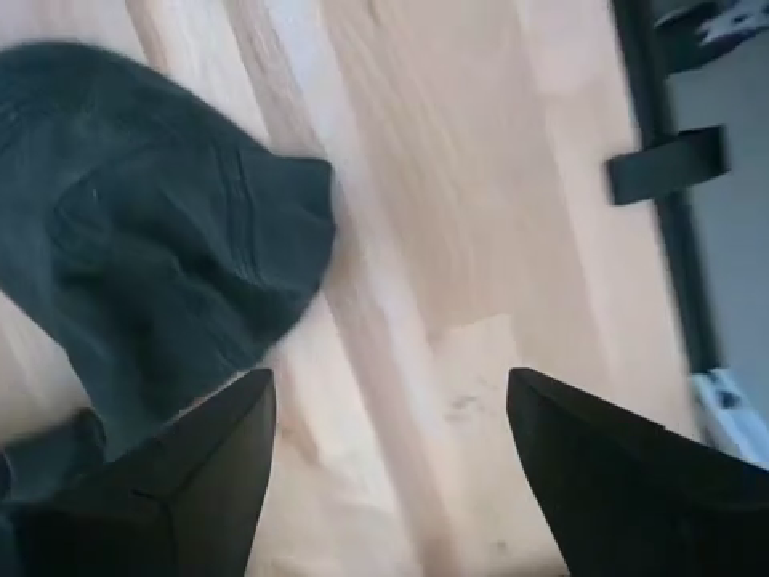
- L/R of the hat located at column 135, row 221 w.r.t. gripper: left
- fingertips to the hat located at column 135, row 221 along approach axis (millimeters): 140
